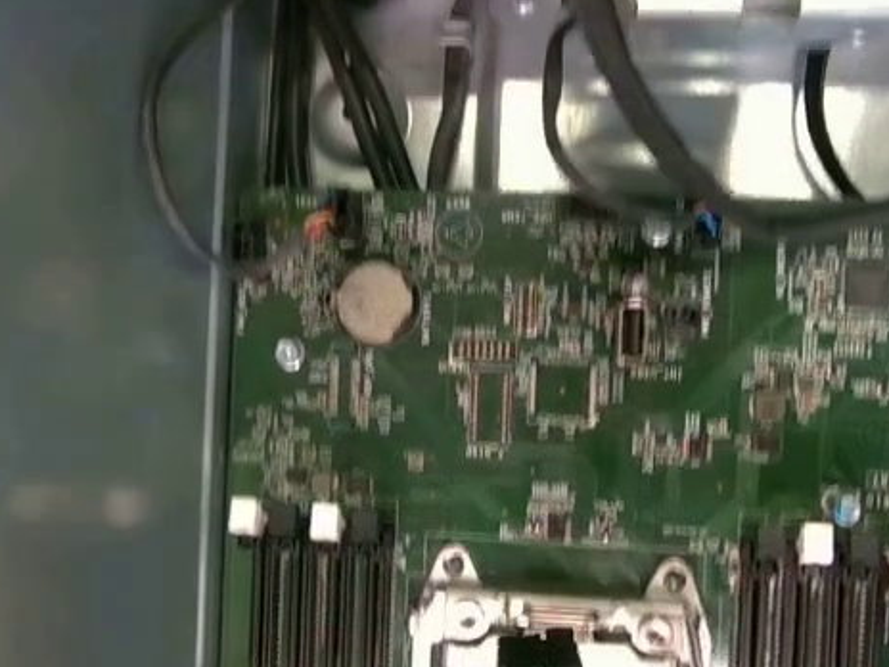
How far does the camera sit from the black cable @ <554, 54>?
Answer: 206 millimetres
